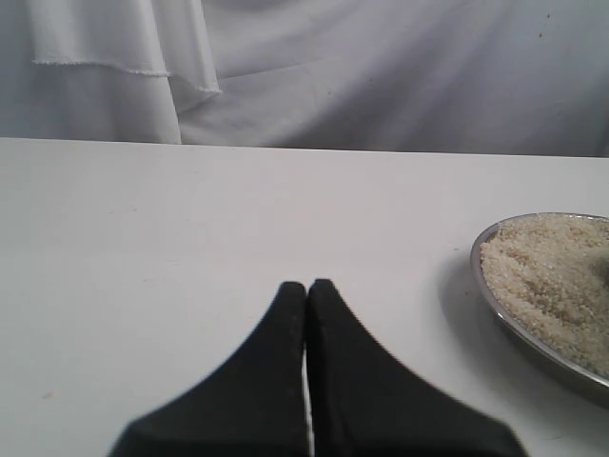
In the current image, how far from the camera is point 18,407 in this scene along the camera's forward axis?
0.32 meters

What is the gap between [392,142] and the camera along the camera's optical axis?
3.077 feet

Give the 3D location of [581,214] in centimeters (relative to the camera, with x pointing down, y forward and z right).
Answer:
(0.7, 46.0, 27.1)

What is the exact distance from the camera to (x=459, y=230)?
50.0 centimetres

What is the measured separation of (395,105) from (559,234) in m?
0.52

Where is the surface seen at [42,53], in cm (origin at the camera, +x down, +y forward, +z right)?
(-22.9, 70.5, -38.8)

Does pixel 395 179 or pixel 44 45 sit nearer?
pixel 395 179

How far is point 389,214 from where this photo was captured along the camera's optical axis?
1.728 ft

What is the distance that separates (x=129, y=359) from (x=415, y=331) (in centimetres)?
21.9

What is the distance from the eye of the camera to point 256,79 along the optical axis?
82.3 centimetres

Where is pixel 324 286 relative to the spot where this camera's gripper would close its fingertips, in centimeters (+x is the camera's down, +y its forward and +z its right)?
(-1.2, 0.1, 0.4)

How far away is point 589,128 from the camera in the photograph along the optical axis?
0.92m

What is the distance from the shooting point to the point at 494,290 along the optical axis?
1.203 feet

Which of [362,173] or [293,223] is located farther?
[362,173]

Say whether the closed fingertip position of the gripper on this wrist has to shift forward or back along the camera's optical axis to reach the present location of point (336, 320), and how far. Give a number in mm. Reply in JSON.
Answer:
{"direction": "back", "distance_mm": 22}

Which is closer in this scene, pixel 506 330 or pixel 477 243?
pixel 506 330

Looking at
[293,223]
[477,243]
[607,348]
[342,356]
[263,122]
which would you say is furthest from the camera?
[263,122]

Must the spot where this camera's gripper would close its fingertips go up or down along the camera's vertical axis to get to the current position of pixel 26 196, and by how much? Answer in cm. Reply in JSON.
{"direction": "up", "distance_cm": 4.4}

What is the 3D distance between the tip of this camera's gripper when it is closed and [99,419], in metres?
0.26

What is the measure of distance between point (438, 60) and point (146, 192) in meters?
0.58

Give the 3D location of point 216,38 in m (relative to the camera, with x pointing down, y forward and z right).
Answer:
(-0.276, 0.771, -0.141)

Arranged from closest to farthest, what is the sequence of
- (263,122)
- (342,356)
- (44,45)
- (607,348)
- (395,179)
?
(342,356) < (607,348) < (395,179) < (44,45) < (263,122)

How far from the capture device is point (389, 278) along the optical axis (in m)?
0.43

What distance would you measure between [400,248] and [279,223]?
131 mm

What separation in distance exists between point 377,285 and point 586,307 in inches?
6.34

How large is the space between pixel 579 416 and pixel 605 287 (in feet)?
0.39

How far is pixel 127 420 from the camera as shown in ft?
1.00
